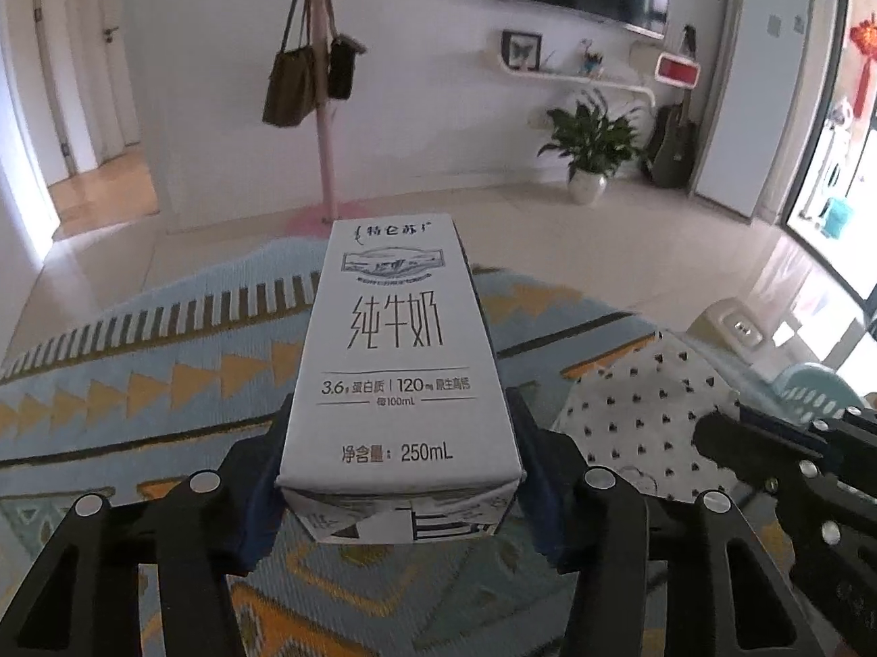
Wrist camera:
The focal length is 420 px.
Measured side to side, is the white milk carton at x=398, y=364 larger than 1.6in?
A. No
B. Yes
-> B.
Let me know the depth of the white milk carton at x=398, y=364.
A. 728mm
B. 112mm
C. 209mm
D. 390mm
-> B.
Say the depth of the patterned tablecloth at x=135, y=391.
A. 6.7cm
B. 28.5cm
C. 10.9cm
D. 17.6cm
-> D.
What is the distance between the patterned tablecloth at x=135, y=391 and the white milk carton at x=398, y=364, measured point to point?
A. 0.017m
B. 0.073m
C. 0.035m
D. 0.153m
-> D.
